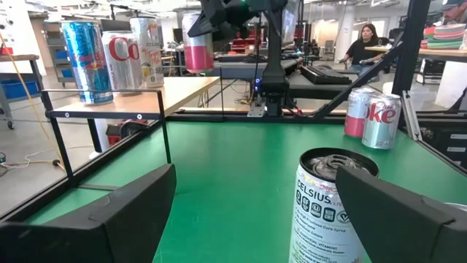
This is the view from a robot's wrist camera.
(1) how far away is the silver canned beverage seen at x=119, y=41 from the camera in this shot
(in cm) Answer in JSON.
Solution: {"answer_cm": 43.8}
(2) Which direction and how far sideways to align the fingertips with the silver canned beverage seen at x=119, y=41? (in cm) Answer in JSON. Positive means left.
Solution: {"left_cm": 22.9}
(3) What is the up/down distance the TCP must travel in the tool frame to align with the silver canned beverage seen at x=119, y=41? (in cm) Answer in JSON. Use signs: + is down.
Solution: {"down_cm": -6.8}
